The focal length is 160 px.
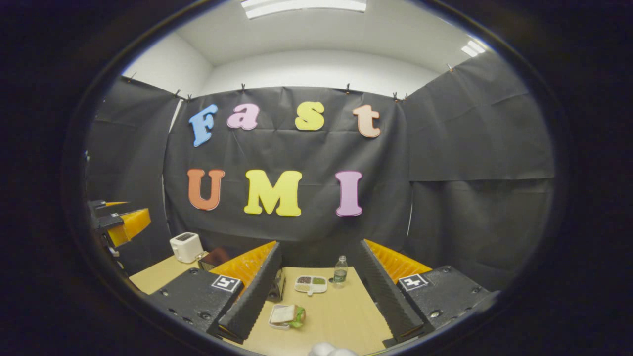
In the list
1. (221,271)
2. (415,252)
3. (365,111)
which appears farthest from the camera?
(365,111)

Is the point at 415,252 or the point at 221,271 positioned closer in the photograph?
the point at 221,271

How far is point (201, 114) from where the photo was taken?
0.86 m

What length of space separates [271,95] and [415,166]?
1.13 metres

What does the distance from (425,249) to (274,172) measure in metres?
1.08

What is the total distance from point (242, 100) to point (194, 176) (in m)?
0.71

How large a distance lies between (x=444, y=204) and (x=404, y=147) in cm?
51.9

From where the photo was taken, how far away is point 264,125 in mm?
929

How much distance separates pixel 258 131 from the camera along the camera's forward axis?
0.92 metres

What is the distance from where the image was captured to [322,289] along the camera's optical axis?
1.954ft

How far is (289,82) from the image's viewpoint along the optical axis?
988 mm

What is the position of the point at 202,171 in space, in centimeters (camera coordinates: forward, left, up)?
(86.6, 77.5, 7.6)

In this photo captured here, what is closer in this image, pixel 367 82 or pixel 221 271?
pixel 221 271

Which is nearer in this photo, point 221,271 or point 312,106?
point 221,271

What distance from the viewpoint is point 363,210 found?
3.061 feet

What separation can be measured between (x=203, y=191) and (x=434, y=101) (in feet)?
5.35

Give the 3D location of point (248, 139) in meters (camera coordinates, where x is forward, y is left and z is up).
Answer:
(0.915, 0.438, 0.308)

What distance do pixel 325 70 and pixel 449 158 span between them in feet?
3.87

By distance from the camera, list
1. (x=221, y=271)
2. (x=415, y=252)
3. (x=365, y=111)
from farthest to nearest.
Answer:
(x=365, y=111) → (x=415, y=252) → (x=221, y=271)

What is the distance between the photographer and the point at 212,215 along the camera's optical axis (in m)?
0.86

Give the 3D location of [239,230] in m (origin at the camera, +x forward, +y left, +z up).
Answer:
(0.874, 0.493, -0.348)

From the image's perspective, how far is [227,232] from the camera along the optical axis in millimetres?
865

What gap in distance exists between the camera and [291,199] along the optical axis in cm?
91.5
